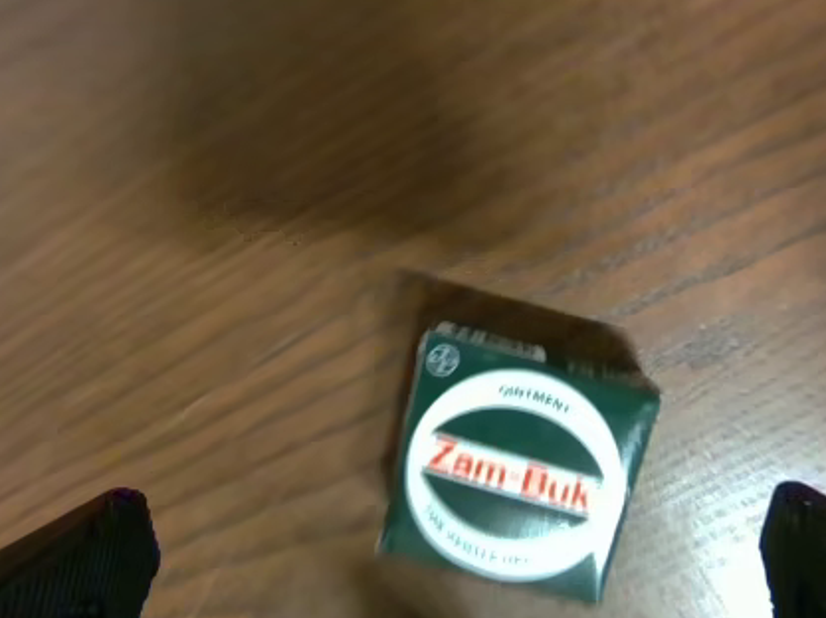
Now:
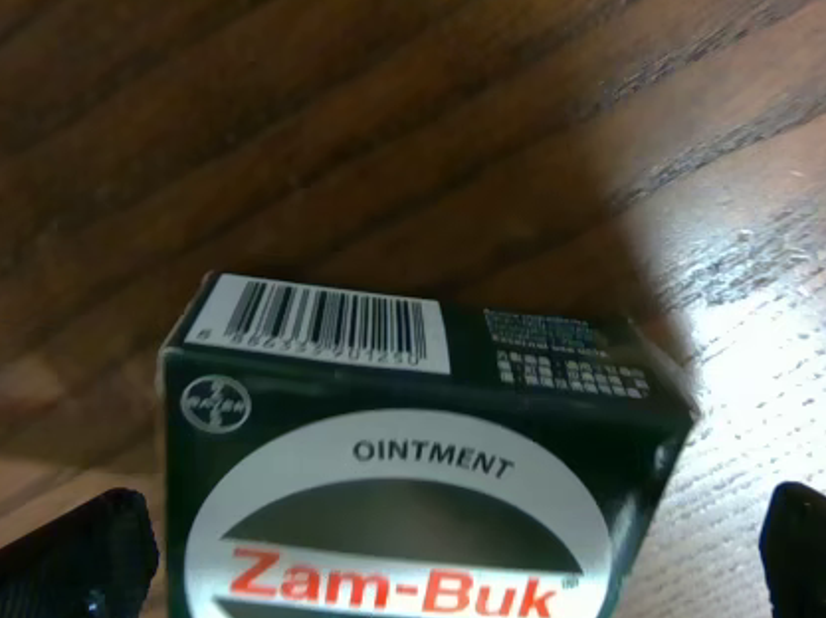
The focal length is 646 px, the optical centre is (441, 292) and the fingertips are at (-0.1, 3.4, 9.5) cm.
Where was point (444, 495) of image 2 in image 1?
[538, 420]
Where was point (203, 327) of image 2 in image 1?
[440, 330]
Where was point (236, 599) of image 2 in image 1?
[430, 471]
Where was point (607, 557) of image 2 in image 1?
[619, 474]
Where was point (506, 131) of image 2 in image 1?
[580, 268]
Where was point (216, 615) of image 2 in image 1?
[419, 479]
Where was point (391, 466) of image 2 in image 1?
[515, 400]
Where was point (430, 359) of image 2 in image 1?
[536, 356]
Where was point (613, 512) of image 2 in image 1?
[621, 444]
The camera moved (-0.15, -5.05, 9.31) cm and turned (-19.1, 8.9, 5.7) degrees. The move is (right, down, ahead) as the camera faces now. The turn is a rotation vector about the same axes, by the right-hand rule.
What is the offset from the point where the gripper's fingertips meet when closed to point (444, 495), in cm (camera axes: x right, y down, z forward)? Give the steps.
In image 1: (538, 420)
Lens distortion: small
With the camera's turn undone = (538, 420) rotated by (19.1, -8.9, -5.7) degrees = (437, 197)
Disparity in y = 197 - 495 = -298 px
Pixels from centre = 197 - 292 = -95 px
Depth = (focal length * move down - pixels from centre * move ahead) / disparity = (646 * (-5.05) - (-95) * 9.31) / (-298) = (-3262.3 - (-884.45)) / (-298) = -2377.85 / (-298) = 8.0 cm
Right of the camera = (x - centre x) * depth / focal length = (444 - 441) * 8.0 / 646 = 0.0 cm
Down from the camera = (y - centre y) * depth / focal length = (495 - 292) * 8.0 / 646 = 2.5 cm
From the fingertips = (right, down, depth) - fingertips = (0.0, 2.5, 8.0) - (-0.1, 3.4, 9.5) = (0.1, -0.9, -1.5) cm
If I closed now, would that point be between the fingertips? maybe
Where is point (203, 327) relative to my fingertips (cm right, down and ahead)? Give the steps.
In image 1: (440, 330)
Lens distortion: small
With the camera's turn undone = (440, 330) rotated by (19.1, -8.9, -5.7) degrees = (329, 114)
Disparity in y = 114 - 327 = -213 px
Pixels from centre = 114 - 292 = -178 px
Depth = (focal length * move down - pixels from centre * move ahead) / disparity = (646 * (-5.05) - (-178) * 9.31) / (-213) = (-3262.3 - (-1657.18)) / (-213) = -1605.12 / (-213) = 7.5 cm
Right of the camera = (x - centre x) * depth / focal length = (203 - 441) * 7.5 / 646 = -2.8 cm
Down from the camera = (y - centre y) * depth / focal length = (327 - 292) * 7.5 / 646 = 0.4 cm
From the fingertips = (right, down, depth) - fingertips = (-2.8, 0.4, 7.5) - (-0.1, 3.4, 9.5) = (-2.7, -3.0, -2.0) cm
If I closed now, would that point be between the fingertips? no
